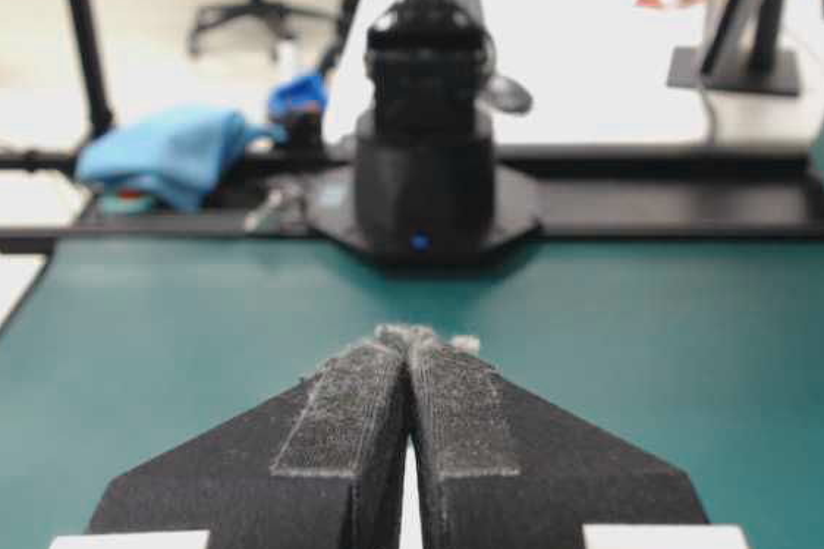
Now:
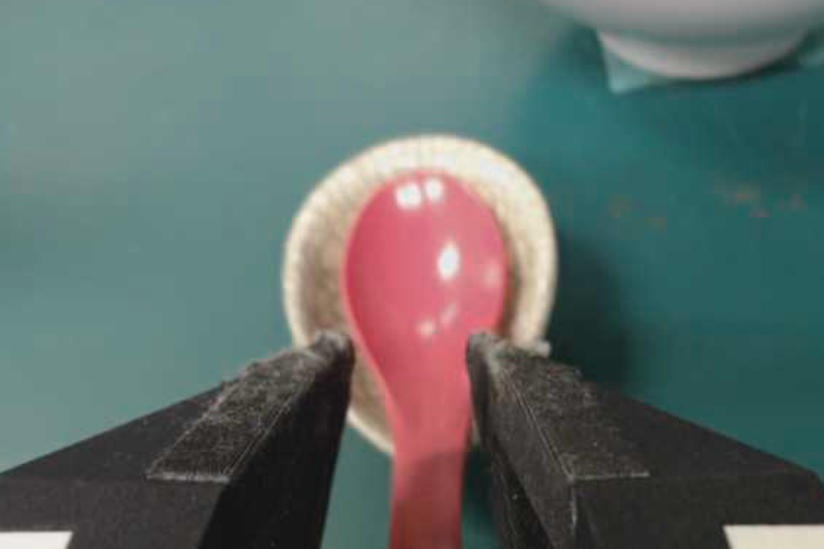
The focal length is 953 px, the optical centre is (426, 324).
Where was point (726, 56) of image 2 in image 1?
out of view
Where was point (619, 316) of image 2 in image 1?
out of view
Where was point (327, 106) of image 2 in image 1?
out of view
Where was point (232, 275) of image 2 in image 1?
out of view
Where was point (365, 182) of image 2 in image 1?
out of view
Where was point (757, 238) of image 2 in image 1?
out of view
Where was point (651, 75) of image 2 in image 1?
out of view
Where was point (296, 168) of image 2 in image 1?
out of view
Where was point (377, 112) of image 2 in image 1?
out of view
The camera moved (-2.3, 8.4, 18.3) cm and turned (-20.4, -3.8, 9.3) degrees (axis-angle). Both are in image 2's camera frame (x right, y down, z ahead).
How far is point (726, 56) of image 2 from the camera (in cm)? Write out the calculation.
Match in image 1: out of view, so can't triangulate
Estimated depth: about 25.4 cm
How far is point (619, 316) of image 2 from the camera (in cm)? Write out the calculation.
Match in image 1: out of view, so can't triangulate
Estimated depth: about 23.4 cm
